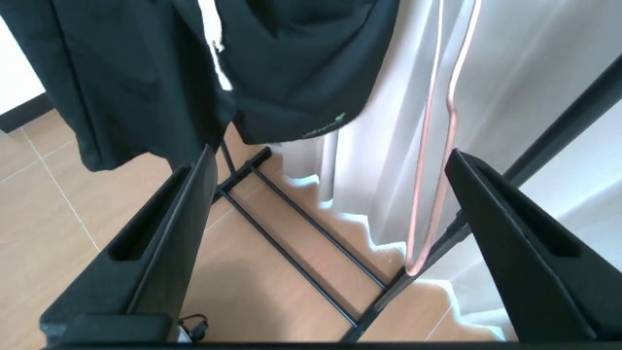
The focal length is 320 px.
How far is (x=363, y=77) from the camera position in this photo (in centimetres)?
49.8

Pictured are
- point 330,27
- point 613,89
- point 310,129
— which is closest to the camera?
point 613,89

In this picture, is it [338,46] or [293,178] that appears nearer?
[338,46]

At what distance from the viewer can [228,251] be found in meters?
1.220

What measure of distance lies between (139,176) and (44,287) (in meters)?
0.515

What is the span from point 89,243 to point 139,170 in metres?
0.348

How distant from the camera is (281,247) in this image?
1219 mm

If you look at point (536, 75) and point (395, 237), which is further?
point (395, 237)

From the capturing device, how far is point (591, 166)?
1.505 feet

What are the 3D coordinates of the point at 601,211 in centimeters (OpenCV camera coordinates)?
(49.0, 5.6, 50.8)

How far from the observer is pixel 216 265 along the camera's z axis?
119.0cm

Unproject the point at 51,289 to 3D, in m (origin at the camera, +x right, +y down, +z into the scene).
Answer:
(-0.927, 0.403, 1.112)

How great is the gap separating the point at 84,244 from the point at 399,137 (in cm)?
123.2

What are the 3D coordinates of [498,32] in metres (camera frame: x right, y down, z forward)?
(0.262, -0.199, 0.419)

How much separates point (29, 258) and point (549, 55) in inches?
64.41

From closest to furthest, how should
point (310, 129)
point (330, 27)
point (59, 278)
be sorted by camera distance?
1. point (330, 27)
2. point (310, 129)
3. point (59, 278)

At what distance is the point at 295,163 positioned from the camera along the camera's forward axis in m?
1.287

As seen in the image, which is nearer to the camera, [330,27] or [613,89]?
[613,89]

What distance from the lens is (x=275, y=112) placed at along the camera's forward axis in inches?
20.94

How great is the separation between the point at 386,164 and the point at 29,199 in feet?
4.790

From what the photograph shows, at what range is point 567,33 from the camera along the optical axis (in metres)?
0.356

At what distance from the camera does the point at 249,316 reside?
1.098 m

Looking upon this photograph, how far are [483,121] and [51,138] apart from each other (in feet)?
5.842
